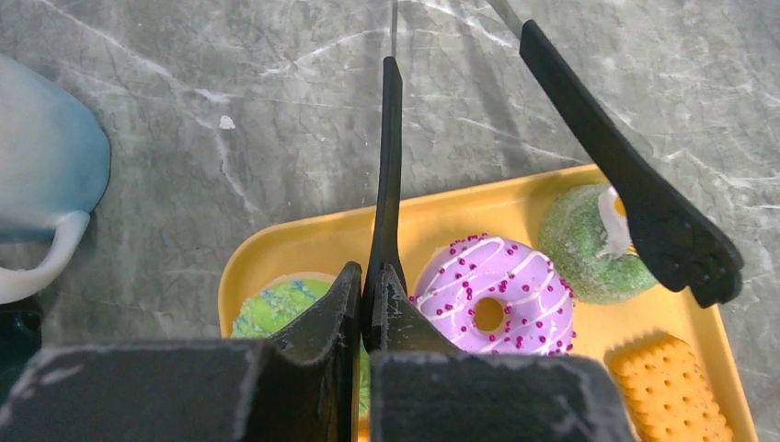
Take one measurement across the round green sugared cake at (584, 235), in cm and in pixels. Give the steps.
Physical span ≈ 5.1 cm
Edge pixels: (564, 193), (615, 301)
Apparent span = sqrt((615 - 564)^2 + (301 - 193)^2) = 119 px
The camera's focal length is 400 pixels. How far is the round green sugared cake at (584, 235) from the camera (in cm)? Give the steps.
Distance from the camera = focal length * physical span / apparent span = 400 * 5.1 / 119 = 17.1 cm
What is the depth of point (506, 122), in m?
0.20
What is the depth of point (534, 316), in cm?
15.9
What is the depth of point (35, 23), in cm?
22.9
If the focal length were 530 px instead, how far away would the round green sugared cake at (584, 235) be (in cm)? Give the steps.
Distance from the camera = focal length * physical span / apparent span = 530 * 5.1 / 119 = 22.7 cm
